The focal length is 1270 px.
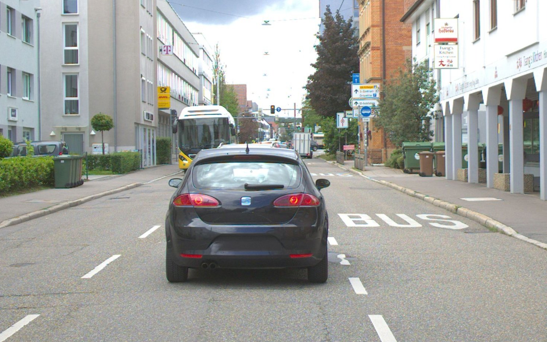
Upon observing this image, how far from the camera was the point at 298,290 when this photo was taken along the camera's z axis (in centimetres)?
1293

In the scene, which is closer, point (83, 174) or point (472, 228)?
point (472, 228)

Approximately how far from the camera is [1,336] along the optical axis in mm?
10090

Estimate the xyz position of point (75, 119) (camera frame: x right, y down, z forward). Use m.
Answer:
(-10.89, -2.81, 69.82)

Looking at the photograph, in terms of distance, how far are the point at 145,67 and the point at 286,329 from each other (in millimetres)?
60232

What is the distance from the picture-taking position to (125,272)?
14803 mm

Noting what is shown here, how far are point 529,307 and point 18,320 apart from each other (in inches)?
183

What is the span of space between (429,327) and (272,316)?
140 cm

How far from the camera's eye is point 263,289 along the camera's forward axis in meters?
12.9

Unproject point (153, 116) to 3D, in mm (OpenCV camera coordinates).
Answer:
(-6860, -3100, 72448)

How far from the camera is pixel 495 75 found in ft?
125

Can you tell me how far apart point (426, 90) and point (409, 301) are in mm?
47492

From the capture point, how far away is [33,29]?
199 feet

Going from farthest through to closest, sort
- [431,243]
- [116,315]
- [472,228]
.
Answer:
[472,228]
[431,243]
[116,315]

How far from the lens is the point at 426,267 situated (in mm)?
15295

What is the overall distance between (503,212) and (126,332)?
15.8 m

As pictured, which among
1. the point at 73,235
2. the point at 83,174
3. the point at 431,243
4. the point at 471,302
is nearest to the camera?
the point at 471,302

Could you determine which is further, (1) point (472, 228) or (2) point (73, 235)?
(1) point (472, 228)

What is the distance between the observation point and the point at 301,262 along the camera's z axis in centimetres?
1234

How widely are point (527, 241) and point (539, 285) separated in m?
6.09

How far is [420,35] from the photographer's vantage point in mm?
77756

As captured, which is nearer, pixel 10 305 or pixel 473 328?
pixel 473 328

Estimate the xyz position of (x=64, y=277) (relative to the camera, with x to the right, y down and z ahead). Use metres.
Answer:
(-2.39, 1.21, 14.56)
